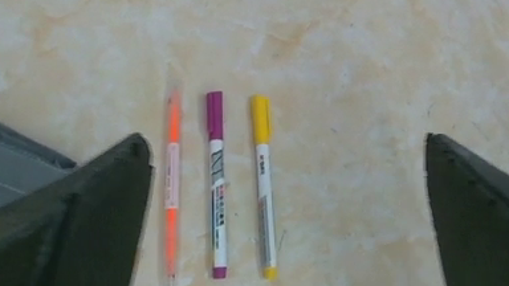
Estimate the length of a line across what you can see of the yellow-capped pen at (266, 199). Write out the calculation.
Physical span ≈ 13.9 cm
Endpoints: (259, 95), (272, 279)
Apparent span = √((272 - 259)² + (279 - 95)²) = 184 px
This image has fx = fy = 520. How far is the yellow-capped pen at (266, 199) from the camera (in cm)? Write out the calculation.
Distance = focal length × physical span / apparent span = 520 × 13.9 / 184 = 39.3 cm
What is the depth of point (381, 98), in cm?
47.0
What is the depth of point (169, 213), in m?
0.363
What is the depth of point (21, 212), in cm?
8.9
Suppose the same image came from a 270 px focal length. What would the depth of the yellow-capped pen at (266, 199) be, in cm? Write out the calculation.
Distance = focal length × physical span / apparent span = 270 × 13.9 / 184 = 20.4 cm
